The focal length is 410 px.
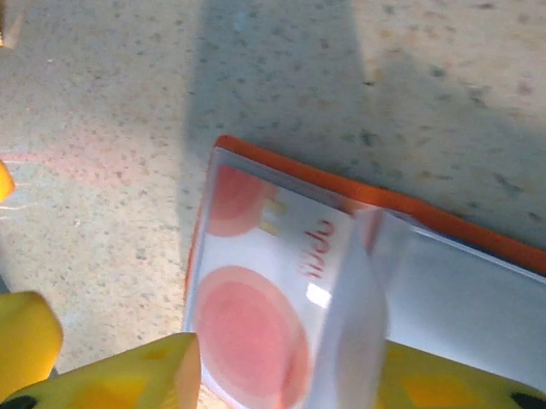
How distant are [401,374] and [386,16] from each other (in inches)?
3.74

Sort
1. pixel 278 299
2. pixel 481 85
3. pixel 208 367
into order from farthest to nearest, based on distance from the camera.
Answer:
pixel 208 367 → pixel 278 299 → pixel 481 85

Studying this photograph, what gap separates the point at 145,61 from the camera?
0.200 m

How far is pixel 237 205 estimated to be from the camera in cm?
14.1

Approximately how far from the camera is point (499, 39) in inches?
3.83

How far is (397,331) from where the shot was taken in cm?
11.0

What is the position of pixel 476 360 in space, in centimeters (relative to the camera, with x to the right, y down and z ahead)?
(4.9, 3.8, 9.8)

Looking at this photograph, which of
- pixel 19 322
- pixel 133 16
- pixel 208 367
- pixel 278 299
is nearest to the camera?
pixel 19 322

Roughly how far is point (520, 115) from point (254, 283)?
91 millimetres

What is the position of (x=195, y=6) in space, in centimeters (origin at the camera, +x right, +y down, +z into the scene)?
(-3.3, -8.4, 17.1)

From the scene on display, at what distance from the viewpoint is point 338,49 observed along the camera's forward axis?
4.99 inches

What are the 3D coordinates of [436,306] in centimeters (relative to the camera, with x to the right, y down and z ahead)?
(4.1, 2.6, 10.4)

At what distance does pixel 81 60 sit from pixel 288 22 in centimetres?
16.7

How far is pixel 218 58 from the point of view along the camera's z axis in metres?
0.164

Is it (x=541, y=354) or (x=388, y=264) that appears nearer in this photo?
(x=541, y=354)

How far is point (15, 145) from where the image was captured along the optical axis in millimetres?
350

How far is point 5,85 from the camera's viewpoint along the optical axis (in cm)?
35.6

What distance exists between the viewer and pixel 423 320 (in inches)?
4.17

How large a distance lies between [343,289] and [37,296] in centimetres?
7.8

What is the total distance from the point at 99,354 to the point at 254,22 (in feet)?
0.763

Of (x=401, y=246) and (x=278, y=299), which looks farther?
(x=278, y=299)

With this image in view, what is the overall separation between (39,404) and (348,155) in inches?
3.96
